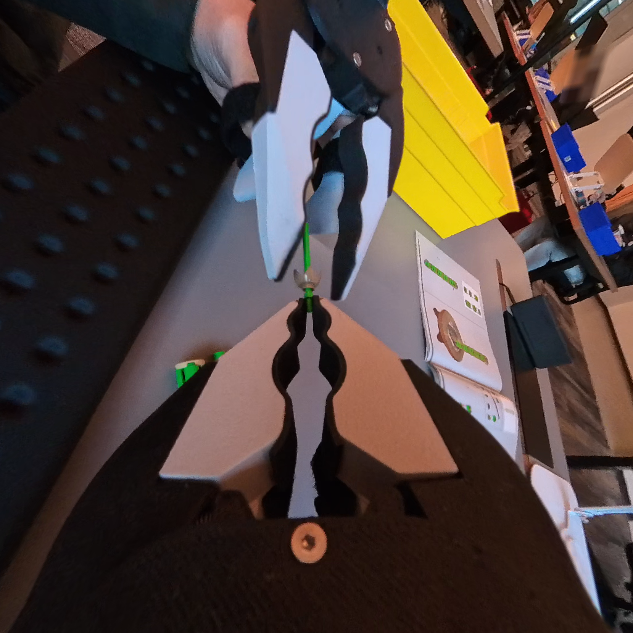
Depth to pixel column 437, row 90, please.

48.8 centimetres

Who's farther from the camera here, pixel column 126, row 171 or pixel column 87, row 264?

pixel column 126, row 171

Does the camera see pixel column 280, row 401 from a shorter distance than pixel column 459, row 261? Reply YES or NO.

YES

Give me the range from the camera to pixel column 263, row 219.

13.2 centimetres

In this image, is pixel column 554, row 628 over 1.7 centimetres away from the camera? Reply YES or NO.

YES

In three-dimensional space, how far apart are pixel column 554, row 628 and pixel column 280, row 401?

6.1 centimetres

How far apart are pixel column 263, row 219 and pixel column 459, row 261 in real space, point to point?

45.1 centimetres

